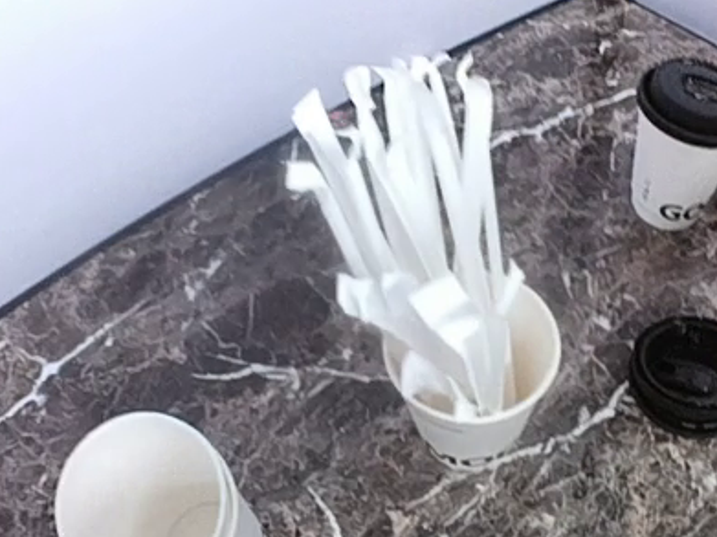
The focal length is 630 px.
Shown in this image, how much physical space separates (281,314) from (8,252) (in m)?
0.265

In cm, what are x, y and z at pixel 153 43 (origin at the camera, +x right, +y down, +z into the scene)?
(-17.2, -18.5, 48.0)

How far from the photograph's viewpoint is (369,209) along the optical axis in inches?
9.79

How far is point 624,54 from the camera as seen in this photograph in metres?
0.613

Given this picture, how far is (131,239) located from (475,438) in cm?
36.8

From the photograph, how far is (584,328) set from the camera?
1.391ft

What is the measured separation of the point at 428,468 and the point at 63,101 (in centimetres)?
39.4

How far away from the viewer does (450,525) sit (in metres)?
0.356

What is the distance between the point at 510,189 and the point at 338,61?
0.224m

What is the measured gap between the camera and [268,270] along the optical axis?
0.495 meters

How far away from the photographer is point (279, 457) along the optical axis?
399mm

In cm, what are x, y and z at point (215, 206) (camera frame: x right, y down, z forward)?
(-12.7, -5.5, 54.9)

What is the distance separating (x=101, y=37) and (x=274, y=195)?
20.2 centimetres

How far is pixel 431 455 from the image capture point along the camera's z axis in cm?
38.6

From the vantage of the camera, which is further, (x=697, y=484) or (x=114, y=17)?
(x=114, y=17)

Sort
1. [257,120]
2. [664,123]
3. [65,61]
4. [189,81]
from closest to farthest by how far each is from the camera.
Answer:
[664,123] < [65,61] < [189,81] < [257,120]

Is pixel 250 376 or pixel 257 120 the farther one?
pixel 257 120

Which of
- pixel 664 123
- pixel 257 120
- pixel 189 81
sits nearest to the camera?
pixel 664 123

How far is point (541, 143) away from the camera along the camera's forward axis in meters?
0.543

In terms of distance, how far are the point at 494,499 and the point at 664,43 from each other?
1.778 ft

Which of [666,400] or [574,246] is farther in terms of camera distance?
[574,246]

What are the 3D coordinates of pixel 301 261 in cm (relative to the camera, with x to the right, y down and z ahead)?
(-4.5, -0.6, 49.7)

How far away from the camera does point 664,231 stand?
463mm
